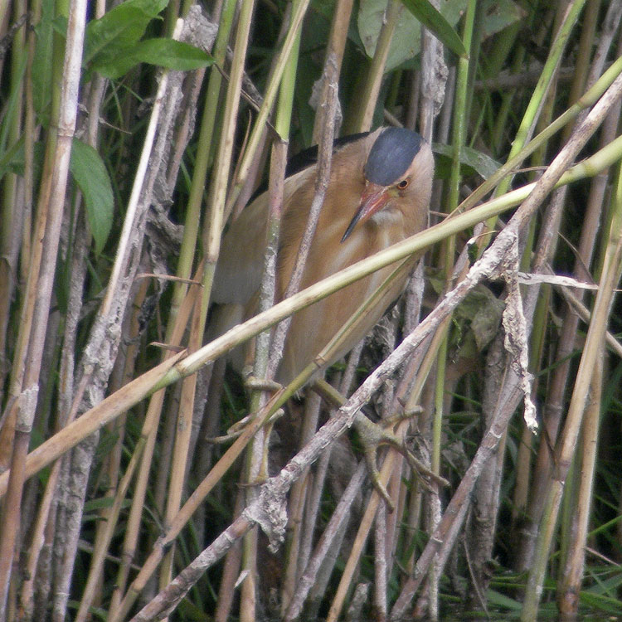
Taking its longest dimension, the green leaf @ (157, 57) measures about 6 cm.
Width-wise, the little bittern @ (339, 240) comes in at 13 cm.
